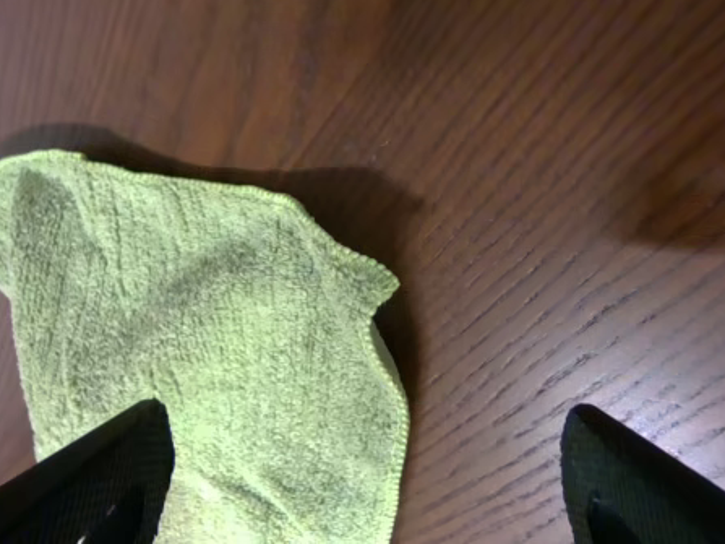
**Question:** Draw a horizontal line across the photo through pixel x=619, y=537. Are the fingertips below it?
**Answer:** No

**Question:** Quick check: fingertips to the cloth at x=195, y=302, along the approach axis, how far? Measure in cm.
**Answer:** Approx. 9.4cm

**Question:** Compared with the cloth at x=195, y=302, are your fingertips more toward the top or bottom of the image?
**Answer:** Bottom

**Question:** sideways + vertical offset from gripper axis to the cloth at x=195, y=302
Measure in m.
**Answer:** Left: 0.061m, down: 0.026m

